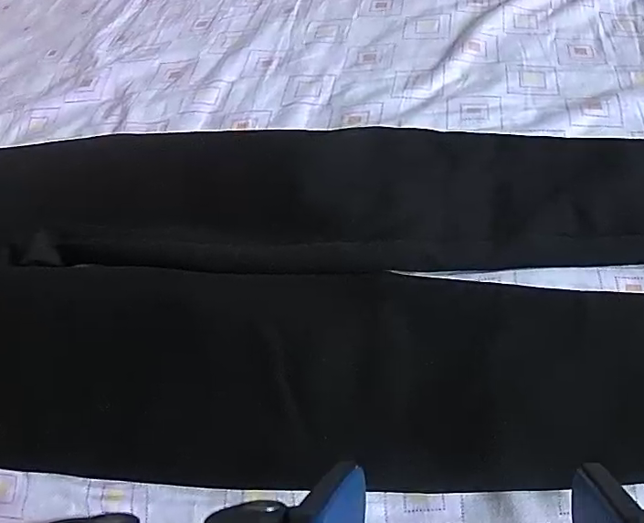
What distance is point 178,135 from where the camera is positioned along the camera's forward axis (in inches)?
20.51

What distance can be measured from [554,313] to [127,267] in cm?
26.7

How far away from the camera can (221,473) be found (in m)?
0.349

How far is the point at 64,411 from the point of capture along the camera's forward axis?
1.254 feet

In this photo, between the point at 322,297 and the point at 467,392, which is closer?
the point at 467,392

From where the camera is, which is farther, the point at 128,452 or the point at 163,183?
the point at 163,183

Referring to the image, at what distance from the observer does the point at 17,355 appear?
406 millimetres

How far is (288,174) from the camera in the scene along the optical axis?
0.467 meters

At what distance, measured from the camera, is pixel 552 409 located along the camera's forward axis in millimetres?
329

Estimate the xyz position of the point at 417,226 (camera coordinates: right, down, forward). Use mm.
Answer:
(59, -21, 417)

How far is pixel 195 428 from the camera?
36.4 cm

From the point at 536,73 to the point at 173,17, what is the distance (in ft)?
1.222

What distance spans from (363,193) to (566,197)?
13.1 centimetres

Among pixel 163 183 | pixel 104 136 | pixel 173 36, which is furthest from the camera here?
pixel 173 36

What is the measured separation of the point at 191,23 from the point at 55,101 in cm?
15.3

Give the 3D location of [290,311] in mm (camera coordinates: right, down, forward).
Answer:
(-19, 28, 391)

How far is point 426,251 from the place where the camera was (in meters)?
0.401

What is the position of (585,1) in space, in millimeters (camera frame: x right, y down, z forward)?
(230, -245, 561)

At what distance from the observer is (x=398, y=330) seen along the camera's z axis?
0.372 m

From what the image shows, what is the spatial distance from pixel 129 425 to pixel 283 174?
0.198 metres

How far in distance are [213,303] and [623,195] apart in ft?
0.869

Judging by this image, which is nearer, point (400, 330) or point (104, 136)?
point (400, 330)

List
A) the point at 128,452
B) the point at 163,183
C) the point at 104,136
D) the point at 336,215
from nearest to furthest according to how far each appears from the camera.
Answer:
1. the point at 128,452
2. the point at 336,215
3. the point at 163,183
4. the point at 104,136
